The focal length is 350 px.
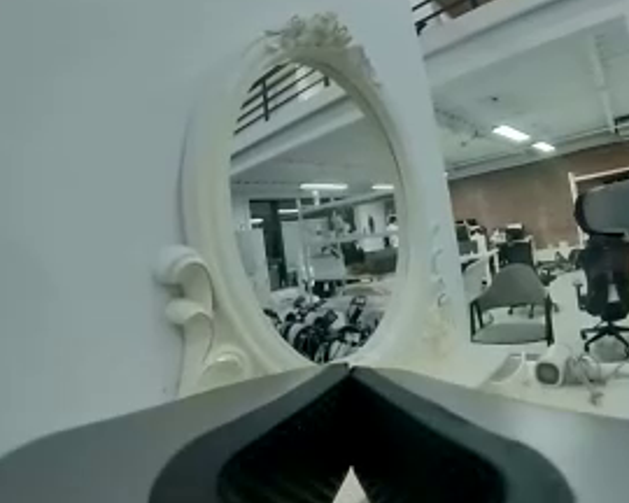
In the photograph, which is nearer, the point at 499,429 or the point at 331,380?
the point at 499,429

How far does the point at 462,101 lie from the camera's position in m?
3.40

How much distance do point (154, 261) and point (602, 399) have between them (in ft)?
2.77

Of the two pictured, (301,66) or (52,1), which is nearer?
(52,1)

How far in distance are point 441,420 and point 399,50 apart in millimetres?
1014

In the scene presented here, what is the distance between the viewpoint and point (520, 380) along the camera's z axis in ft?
2.20

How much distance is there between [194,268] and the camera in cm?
42.5

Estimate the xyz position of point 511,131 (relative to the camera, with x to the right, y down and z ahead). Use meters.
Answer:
(2.771, -1.638, 4.290)

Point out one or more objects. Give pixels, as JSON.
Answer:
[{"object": "oval mirror", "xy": [317, 201]}]

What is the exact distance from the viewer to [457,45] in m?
2.52

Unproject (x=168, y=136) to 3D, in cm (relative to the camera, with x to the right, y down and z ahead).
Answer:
(-20.1, -15.1, 44.9)

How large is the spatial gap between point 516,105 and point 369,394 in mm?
4593

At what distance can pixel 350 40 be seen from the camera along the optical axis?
613 millimetres

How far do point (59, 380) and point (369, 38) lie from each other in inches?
35.41

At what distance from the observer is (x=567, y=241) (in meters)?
4.95

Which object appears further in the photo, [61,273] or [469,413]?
[61,273]

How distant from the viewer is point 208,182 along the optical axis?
44.4 cm

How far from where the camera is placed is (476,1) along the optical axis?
233.6 cm
